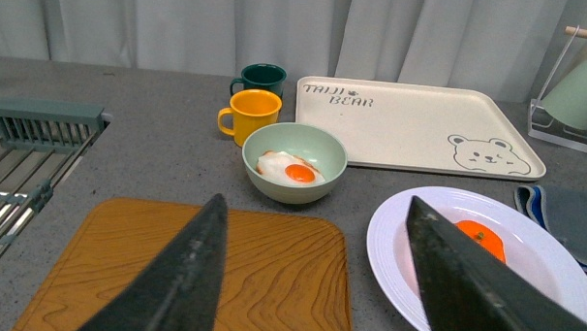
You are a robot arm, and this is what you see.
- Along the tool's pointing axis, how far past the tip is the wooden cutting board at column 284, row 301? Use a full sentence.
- The remaining forward travel before the fingers are even with the wooden cutting board at column 284, row 301 is 16.1 cm.
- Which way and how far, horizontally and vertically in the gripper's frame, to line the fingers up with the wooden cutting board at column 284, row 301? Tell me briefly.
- Shift 0.3 cm to the left and 25.2 cm down.
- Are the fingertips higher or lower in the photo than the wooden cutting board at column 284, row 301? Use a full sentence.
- The fingertips are higher in the photo.
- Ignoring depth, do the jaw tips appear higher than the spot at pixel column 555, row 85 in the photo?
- No.
